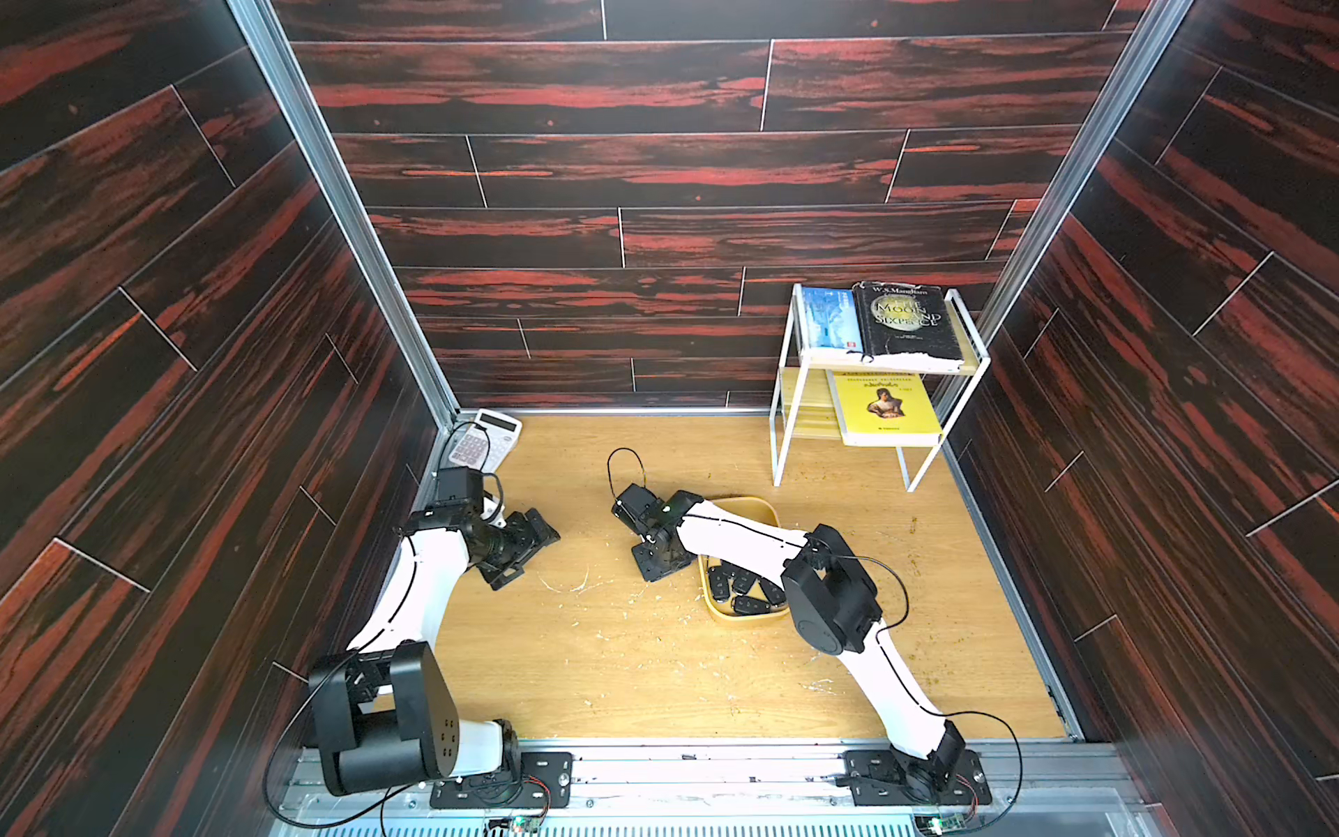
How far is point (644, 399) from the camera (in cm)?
124.7
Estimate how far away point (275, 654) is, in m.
0.73
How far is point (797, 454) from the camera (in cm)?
114.9
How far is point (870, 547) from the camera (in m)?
1.00
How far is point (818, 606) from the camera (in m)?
0.56
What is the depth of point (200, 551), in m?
0.61
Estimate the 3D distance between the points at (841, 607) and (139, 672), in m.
0.76
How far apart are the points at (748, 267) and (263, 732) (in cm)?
105.3
